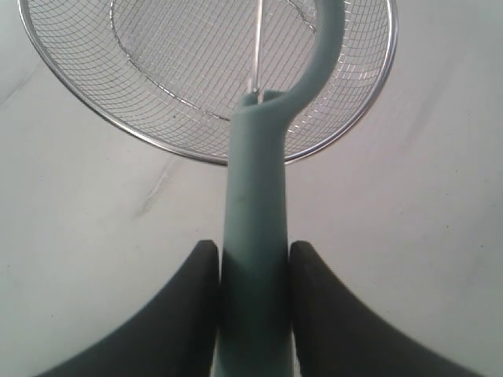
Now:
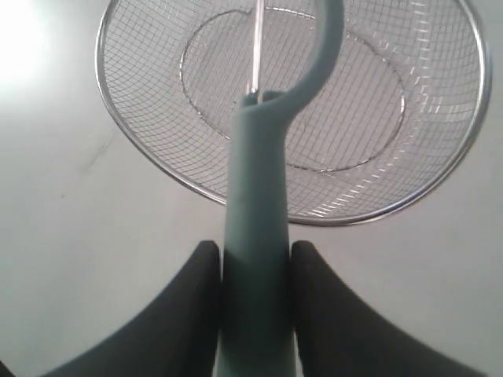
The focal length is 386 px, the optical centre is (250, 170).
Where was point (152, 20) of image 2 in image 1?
out of view
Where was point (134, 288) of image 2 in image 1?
[45, 227]
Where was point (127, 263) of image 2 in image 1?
[39, 202]
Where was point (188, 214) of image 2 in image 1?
[109, 155]
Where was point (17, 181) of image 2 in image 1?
out of view
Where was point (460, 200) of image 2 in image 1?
[360, 157]
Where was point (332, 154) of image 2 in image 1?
hidden
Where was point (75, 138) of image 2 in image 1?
out of view
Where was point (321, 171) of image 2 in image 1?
hidden
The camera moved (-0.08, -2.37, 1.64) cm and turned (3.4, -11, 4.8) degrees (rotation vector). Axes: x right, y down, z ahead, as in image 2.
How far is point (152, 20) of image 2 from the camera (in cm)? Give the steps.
In image 1: out of view, so can't triangulate
Estimated depth ≈ 39.2 cm
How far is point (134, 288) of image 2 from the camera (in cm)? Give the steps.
In image 1: (45, 227)
Lens distortion: small
With the camera's turn undone = (45, 227) rotated by (-3.4, 11, -4.8) degrees = (136, 258)
Disparity in y = 258 − 288 = -30 px
Pixels from centre = 258 − 170 = 88 px
Depth = (focal length × move down − pixels from centre × move ahead) ÷ disparity = (386 × (-2.37) − 88 × 1.64) ÷ (-30) = (-914.82 − 144.32) ÷ (-30) = -1059.14 ÷ (-30) = 35.3 cm
